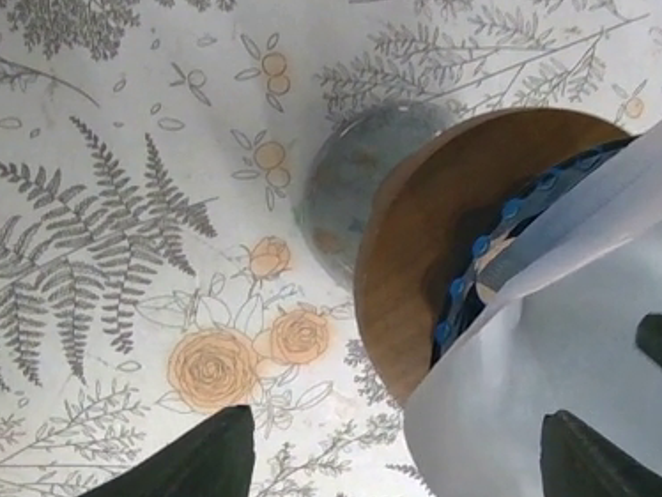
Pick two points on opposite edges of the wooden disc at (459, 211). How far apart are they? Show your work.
Actual size ≈ 7.7 cm
Endpoints: (359, 332), (546, 108)
Apparent size = √((546 - 359)² + (332 - 108)²) = 292 px
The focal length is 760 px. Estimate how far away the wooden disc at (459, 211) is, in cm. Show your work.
Distance = focal length × actual size / apparent size = 760 × 7.7 / 292 = 20.0 cm
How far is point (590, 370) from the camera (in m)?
0.163
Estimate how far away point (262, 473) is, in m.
0.367
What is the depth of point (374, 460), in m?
0.381
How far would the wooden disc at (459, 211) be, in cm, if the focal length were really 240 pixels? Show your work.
Distance = focal length × actual size / apparent size = 240 × 7.7 / 292 = 6.3 cm
